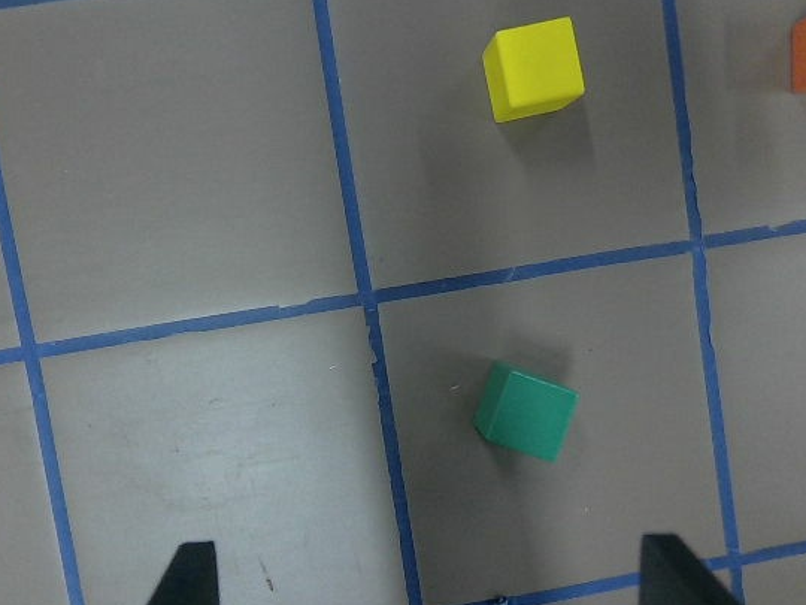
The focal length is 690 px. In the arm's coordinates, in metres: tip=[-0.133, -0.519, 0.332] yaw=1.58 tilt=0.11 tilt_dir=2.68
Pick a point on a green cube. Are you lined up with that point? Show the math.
Green cube: pixel (526, 413)
Going straight down, the gripper lands at: (368, 378)
Offset right in the image ≈ 0.100 m
Offset up in the image ≈ -0.018 m
Image right, in the arm's axes = (cos(yaw), sin(yaw)) = (cos(1.58), sin(1.58)) = (-0.009, 1.000)
Image up, in the arm's axes = (-sin(yaw), cos(yaw)) = (-1.000, -0.009)
Move = offset right × image right + offset up × image up = 0.100 × (-0.009, 1.000) + (-0.018) × (-1.000, -0.009) = (0.017, 0.100) m
Goal = tip + move = (-0.133, -0.519) + (0.017, 0.100) = (-0.116, -0.419) m
Distance to move = √(0.017² + 0.100²) = 0.101 m
Lined up (within 0.02 m)? 0.101 ≥ 0.02, so no
